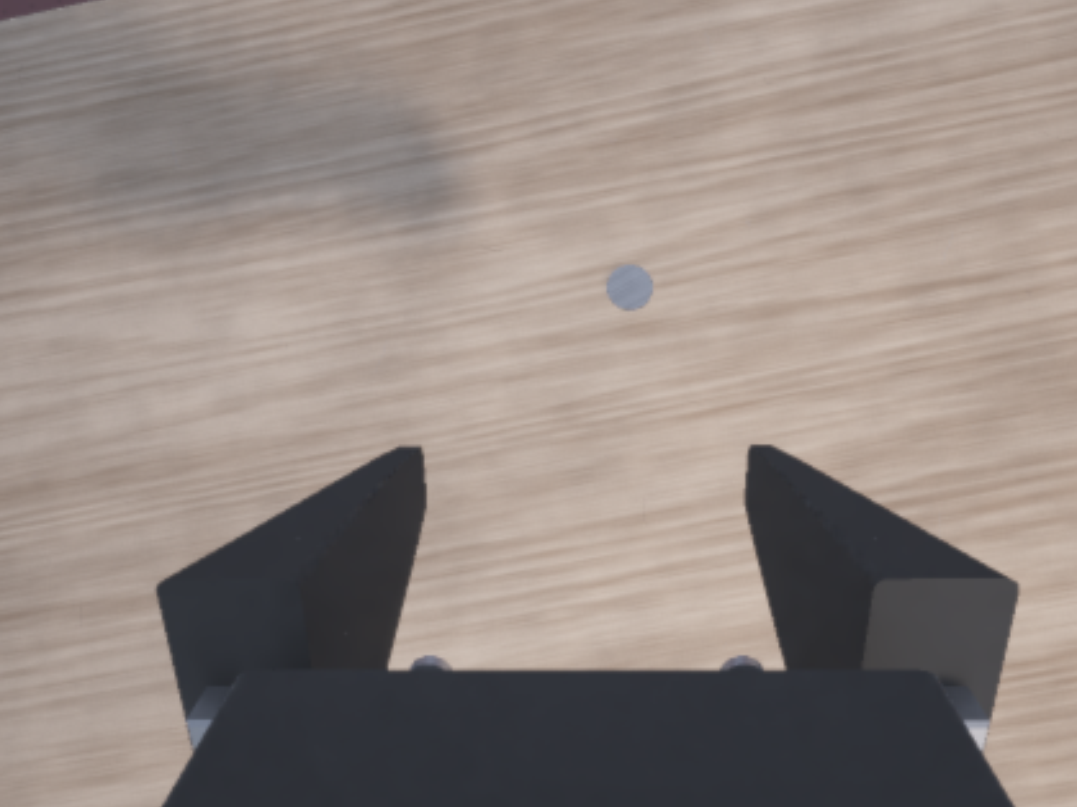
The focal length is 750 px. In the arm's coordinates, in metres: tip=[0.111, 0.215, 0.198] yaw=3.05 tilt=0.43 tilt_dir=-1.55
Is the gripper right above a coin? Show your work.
Coin: at (628, 286)
Spot straight below the gripper: (604, 441)
Error right in the image ≈ 0.011 m
Error up in the image ≈ 0.068 m
Image right, in the arm's axes = (cos(yaw), sin(yaw)) = (cos(3.05), sin(3.05)) = (-0.996, 0.091)
Image up, in the arm's axes = (-sin(yaw), cos(yaw)) = (-0.091, -0.996)
Move = error right × image right + error up × image up = 0.011 × (-0.996, 0.091) + 0.068 × (-0.091, -0.996) = (-0.017, -0.067) m
New position = tip + move = (0.111, 0.215) + (-0.017, -0.067) = (0.094, 0.148) m
Distance to move = √((-0.017)² + (-0.067)²) = 0.069 m
Lined up (within 0.02 m)? 0.069 ≥ 0.02, so no
